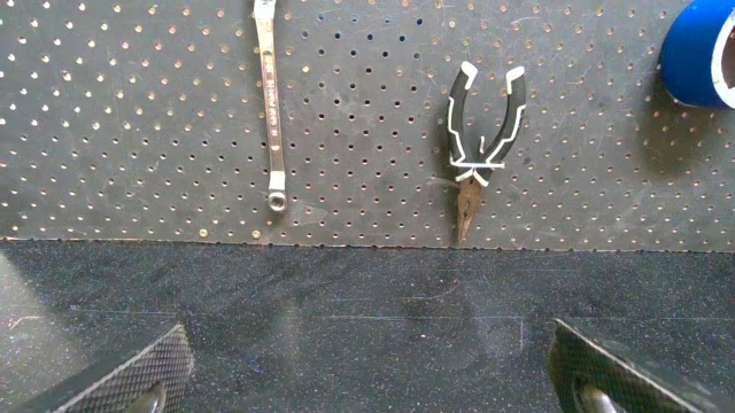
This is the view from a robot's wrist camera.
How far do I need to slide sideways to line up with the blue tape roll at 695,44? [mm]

Something like 238 millimetres right.

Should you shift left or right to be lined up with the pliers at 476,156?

The answer is right.

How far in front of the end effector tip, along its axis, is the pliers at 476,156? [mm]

Close to 260 millimetres.

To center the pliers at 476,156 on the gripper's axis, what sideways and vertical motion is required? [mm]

You'd move 89 millimetres right and 36 millimetres down.

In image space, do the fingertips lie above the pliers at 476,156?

No.

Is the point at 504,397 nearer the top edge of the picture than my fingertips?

No.

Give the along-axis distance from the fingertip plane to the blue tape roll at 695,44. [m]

It's 0.251 metres.

